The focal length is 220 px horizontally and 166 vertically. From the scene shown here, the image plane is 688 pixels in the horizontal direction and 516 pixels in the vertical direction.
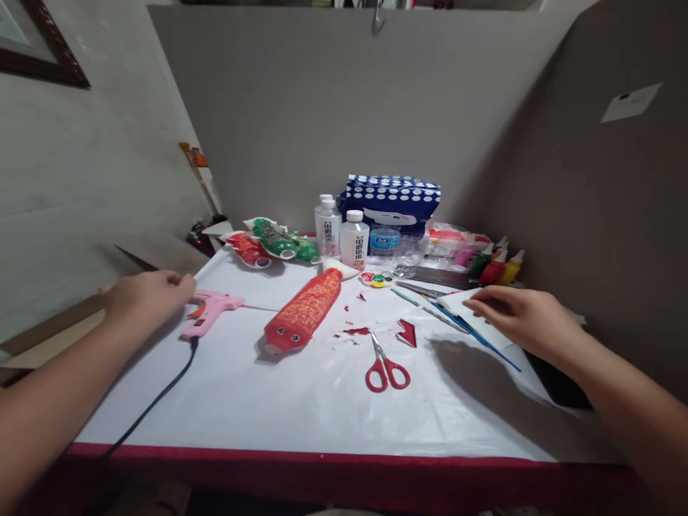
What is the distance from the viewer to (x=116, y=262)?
1.619m

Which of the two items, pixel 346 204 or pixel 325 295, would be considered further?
pixel 346 204

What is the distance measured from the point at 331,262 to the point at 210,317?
0.820 ft

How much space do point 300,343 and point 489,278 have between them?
1.399ft

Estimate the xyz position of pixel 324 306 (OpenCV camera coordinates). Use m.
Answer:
(-0.029, 0.103, 0.357)

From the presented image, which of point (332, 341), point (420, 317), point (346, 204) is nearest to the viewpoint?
point (332, 341)

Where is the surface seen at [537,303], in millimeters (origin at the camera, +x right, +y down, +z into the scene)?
(200, 62, 215)

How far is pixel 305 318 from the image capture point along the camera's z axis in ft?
1.048

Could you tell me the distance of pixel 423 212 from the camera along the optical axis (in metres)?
0.492

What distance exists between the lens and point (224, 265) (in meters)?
0.584

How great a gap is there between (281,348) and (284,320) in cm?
4.6

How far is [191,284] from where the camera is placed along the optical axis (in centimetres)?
37.5

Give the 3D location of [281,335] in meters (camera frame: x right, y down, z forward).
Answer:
(-0.079, 0.134, 0.295)

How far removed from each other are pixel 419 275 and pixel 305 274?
27.4 centimetres

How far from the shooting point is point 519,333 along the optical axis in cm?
21.4

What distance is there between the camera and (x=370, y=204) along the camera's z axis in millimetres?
505

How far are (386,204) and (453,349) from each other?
388 millimetres

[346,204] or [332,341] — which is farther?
[346,204]

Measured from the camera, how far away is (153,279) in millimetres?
335

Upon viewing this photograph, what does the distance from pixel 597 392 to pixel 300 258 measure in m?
0.521

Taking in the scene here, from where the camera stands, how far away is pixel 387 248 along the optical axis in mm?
529

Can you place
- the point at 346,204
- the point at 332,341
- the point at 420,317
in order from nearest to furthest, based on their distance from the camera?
the point at 332,341 → the point at 420,317 → the point at 346,204
